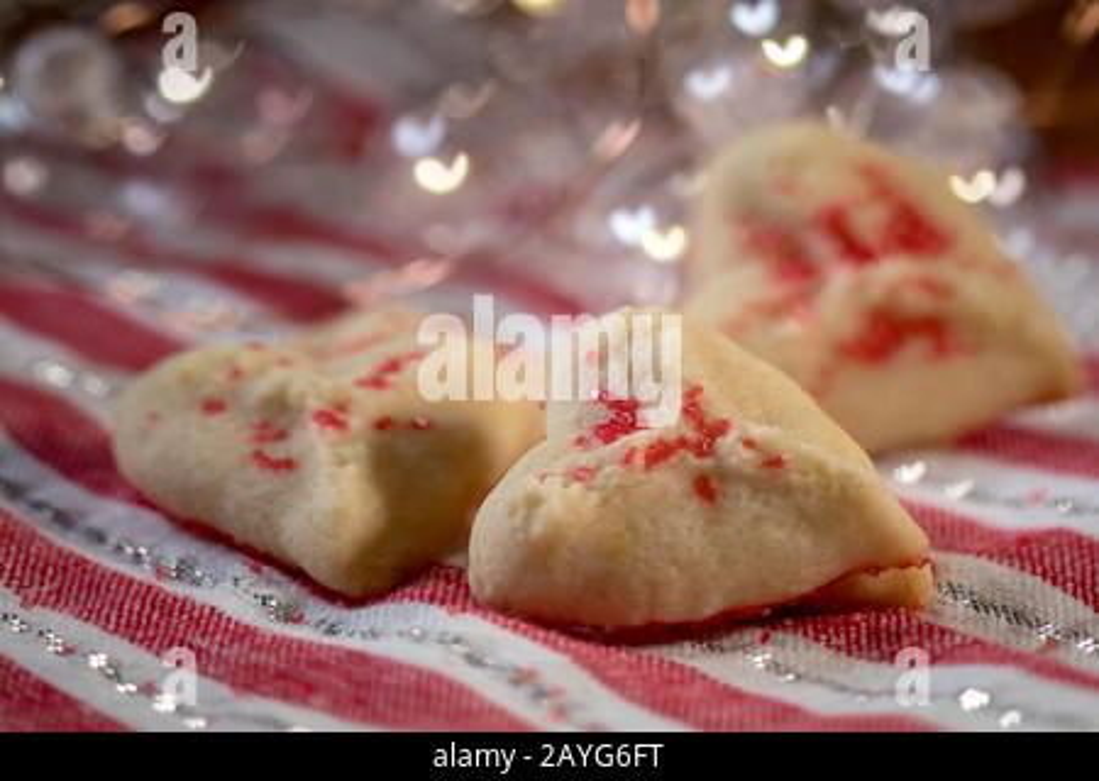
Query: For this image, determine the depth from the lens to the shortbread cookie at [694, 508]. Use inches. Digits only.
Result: 11.2
